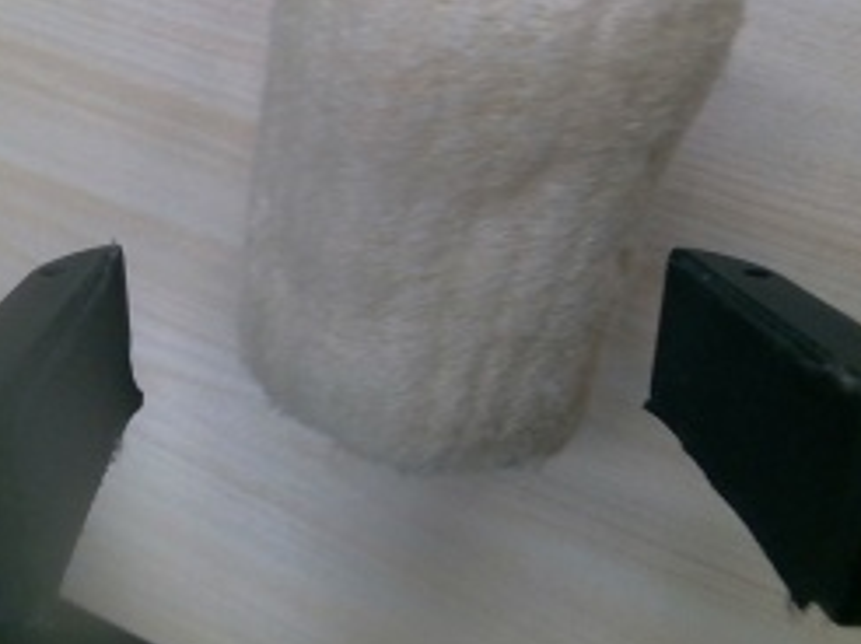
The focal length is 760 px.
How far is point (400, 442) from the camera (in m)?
0.114
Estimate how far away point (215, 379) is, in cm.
18.0
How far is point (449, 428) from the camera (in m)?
0.111
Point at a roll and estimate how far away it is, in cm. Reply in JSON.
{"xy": [477, 194], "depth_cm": 9.8}
